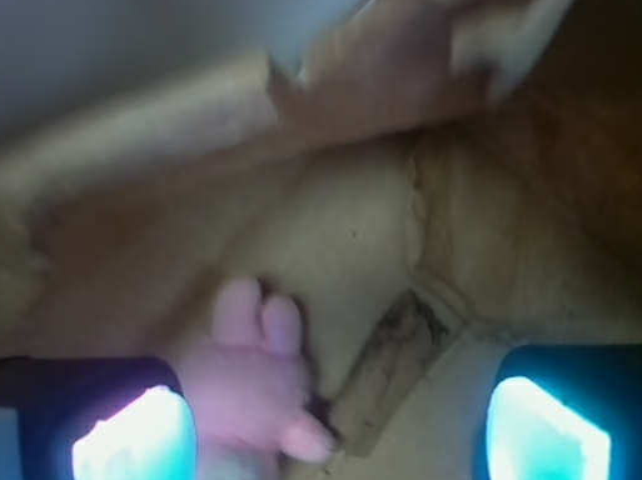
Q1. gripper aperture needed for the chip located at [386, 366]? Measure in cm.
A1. Approx. 2.0 cm.

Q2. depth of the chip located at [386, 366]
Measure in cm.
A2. Approx. 13.4 cm.

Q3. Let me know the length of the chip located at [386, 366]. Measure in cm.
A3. Approx. 5.4 cm.

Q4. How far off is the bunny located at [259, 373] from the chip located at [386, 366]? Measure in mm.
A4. Approx. 41 mm.

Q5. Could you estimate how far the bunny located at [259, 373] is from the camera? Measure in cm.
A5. Approx. 12.4 cm.

